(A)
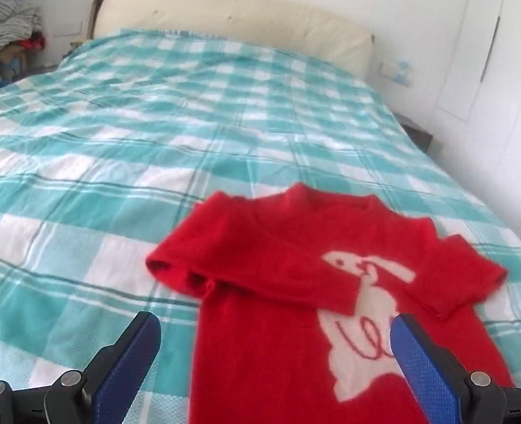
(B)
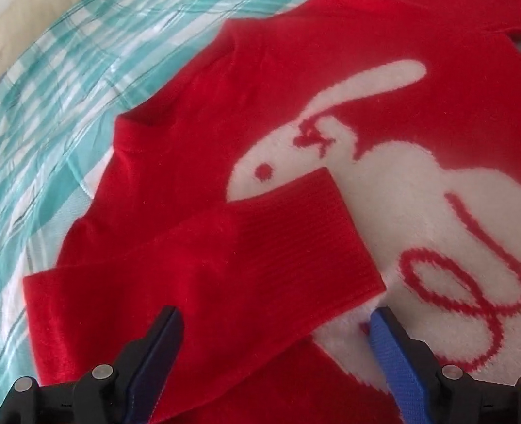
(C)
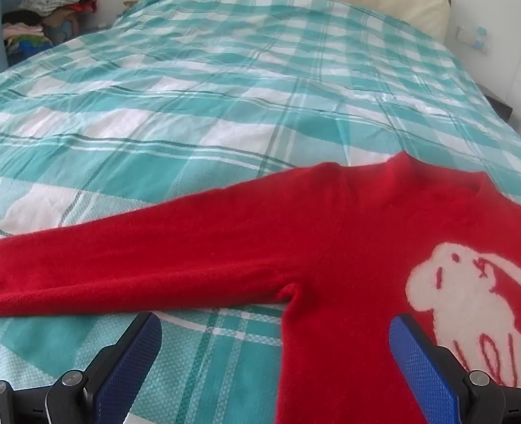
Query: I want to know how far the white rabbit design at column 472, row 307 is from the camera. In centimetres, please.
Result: 20 cm
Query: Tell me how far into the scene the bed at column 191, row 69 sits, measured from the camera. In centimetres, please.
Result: 59 cm
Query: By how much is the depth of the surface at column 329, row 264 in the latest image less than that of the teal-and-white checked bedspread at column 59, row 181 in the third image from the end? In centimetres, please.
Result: 15 cm
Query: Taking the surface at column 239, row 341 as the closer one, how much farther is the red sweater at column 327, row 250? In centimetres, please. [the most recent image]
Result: 5 cm
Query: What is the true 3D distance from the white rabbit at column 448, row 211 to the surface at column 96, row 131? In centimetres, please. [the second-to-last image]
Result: 32 cm
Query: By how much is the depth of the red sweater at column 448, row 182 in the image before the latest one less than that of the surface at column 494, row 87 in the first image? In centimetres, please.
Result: 110 cm
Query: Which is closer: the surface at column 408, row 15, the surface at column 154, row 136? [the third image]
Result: The surface at column 154, row 136
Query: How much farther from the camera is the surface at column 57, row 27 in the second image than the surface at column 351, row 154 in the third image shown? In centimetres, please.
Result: 47 cm
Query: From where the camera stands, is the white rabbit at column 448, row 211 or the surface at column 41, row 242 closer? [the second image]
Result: The white rabbit at column 448, row 211
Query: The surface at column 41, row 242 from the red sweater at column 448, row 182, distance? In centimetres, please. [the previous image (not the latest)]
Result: 32 cm
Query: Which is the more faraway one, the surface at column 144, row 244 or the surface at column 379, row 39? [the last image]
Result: The surface at column 379, row 39
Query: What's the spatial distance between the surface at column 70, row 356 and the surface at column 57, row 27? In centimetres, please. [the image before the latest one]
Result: 131 cm
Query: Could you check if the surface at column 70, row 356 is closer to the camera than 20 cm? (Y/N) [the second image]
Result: Y
